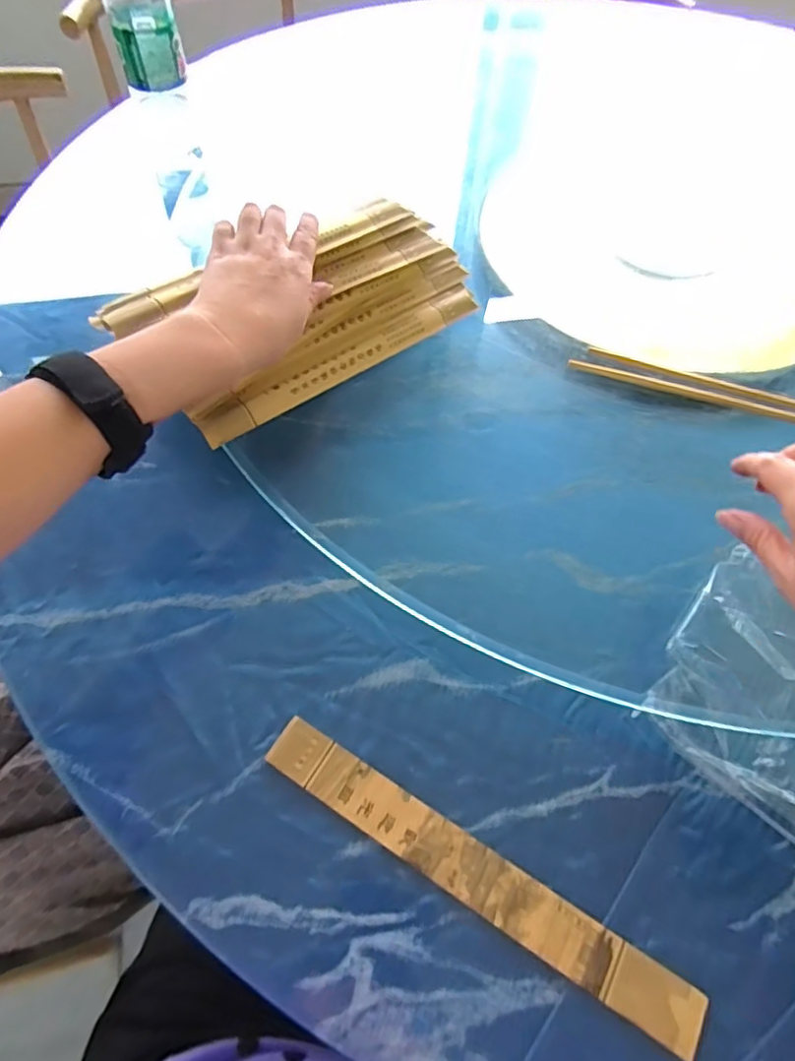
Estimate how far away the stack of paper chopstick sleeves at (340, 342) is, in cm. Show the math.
Edge pixels: (188, 415), (465, 276)
Real span ~ 24.0 cm
Span in the image = sqrt((465 - 188)**2 + (415 - 276)**2) = 310 px
Focal length ~ 600 px
Depth = focal length * real span / span in the image = 600 * 24.0 / 310 = 46.5 cm
